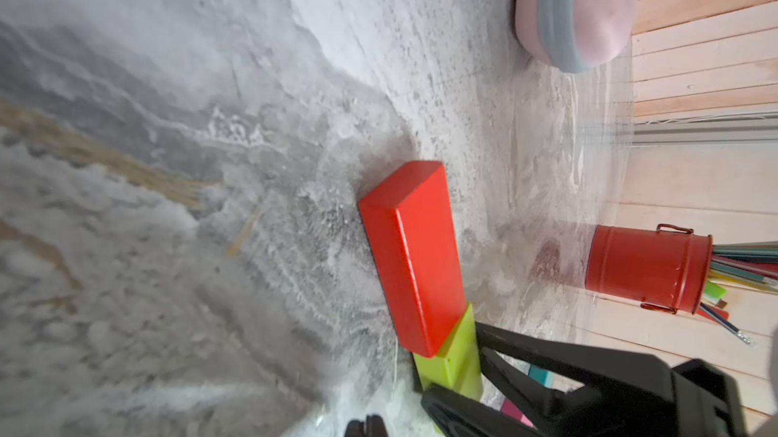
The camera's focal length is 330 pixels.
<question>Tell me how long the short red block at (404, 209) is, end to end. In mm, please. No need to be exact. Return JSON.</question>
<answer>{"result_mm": 63}</answer>
